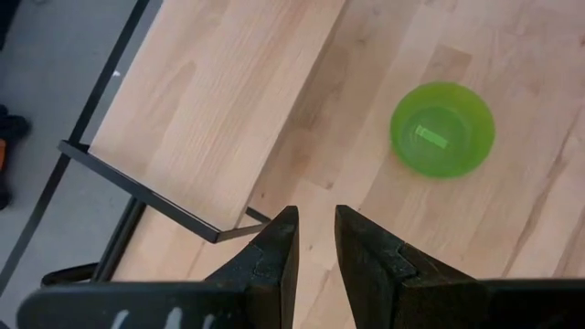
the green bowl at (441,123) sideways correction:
Right: 18.4 cm.
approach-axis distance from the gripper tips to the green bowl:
29.3 cm.
